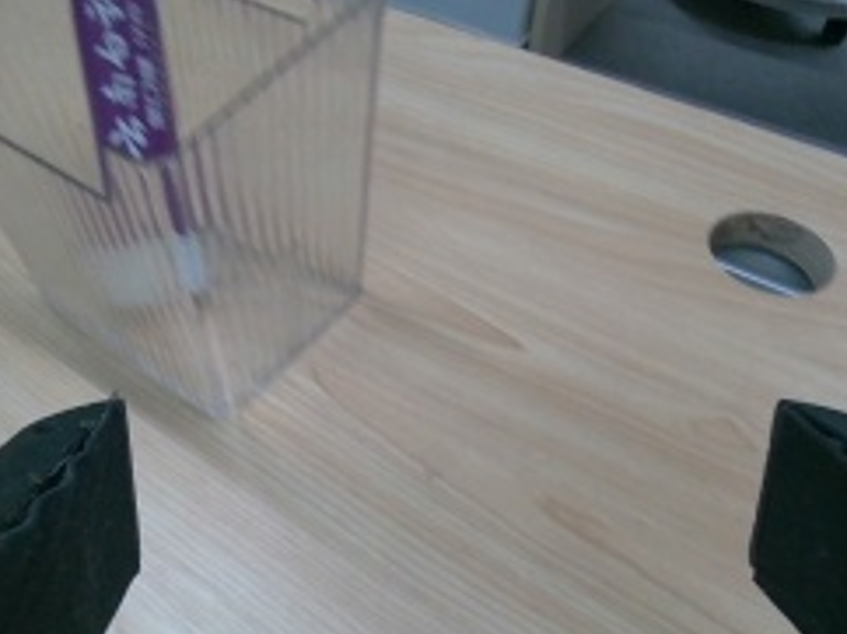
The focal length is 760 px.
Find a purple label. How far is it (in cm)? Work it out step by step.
Pixel: (117, 15)
Opposite edges: (86, 67), (162, 55)
Span in pixels = √((162 - 86)² + (67 - 55)²) = 77 px
Actual span ≈ 2.3 cm
Depth = focal length · actual span / span in pixels = 760 · 2.3 / 77 = 22.7 cm
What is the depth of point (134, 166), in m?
0.168
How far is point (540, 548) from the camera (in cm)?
22.7
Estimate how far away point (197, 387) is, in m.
0.246
